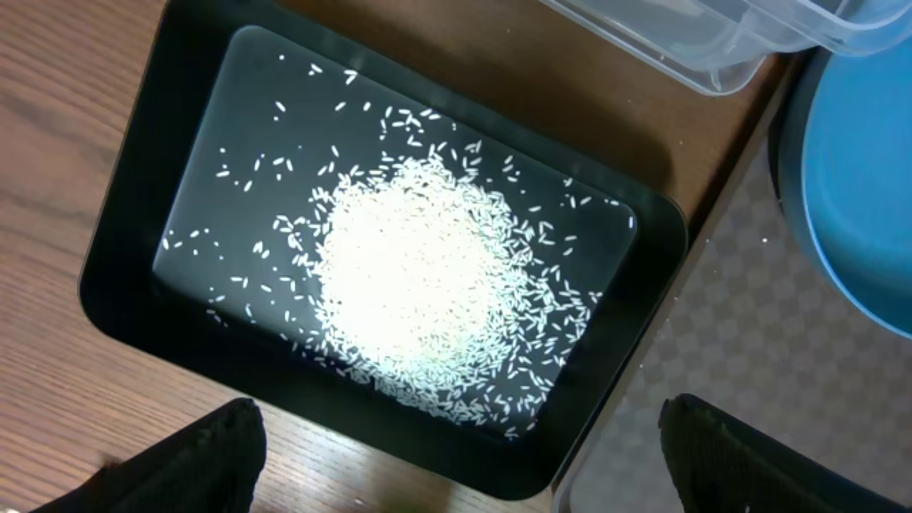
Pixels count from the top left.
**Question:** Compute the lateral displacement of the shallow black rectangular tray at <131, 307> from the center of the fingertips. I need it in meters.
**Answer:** Something like 0.185 m to the left.

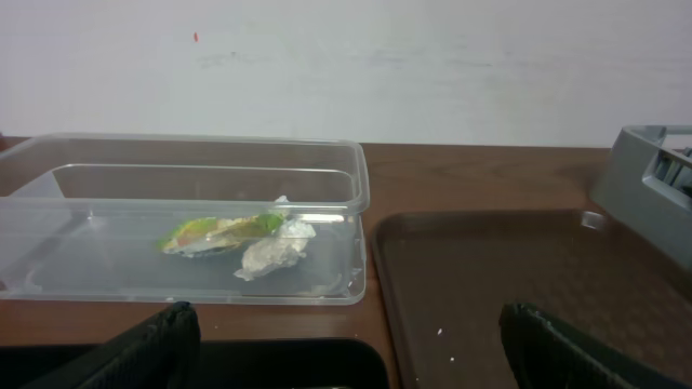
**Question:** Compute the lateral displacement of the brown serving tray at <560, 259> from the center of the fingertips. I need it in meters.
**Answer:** Something like 0.222 m to the right.

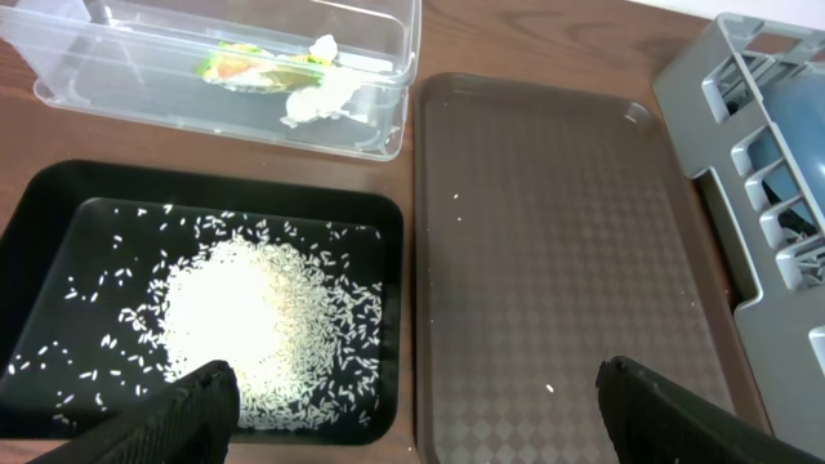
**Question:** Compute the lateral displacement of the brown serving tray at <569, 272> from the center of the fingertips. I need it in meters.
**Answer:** Something like 0.143 m to the right.

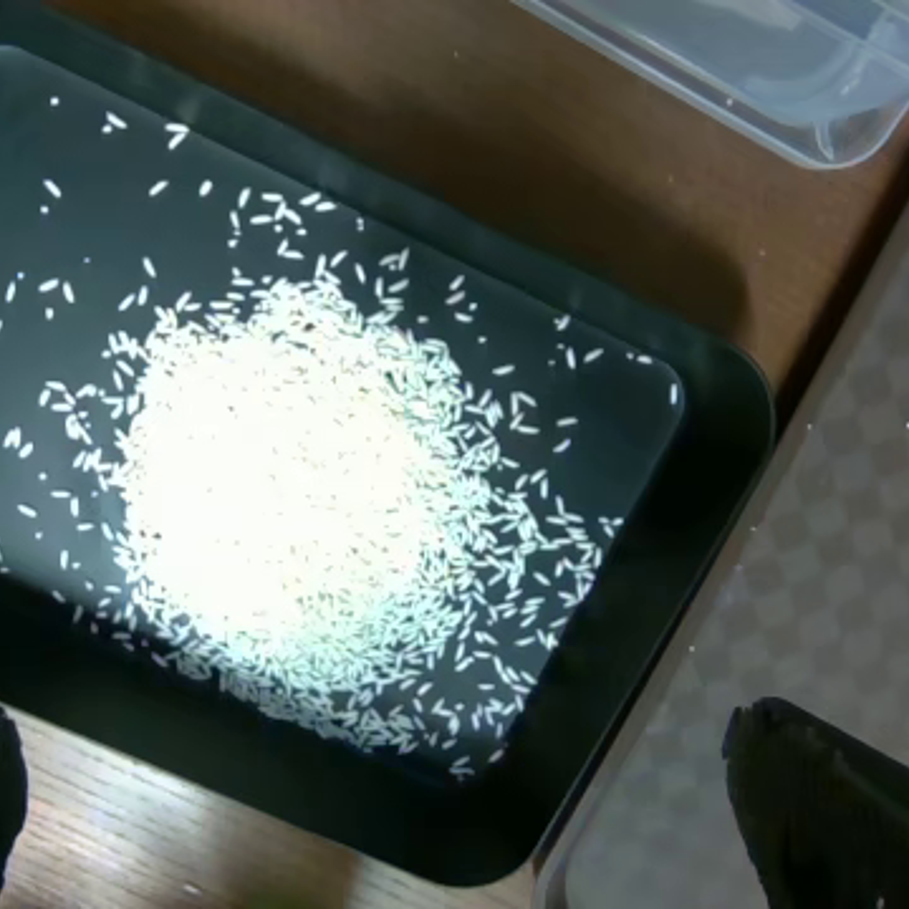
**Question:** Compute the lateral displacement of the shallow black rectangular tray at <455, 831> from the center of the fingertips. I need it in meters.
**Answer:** Something like 0.029 m to the right.

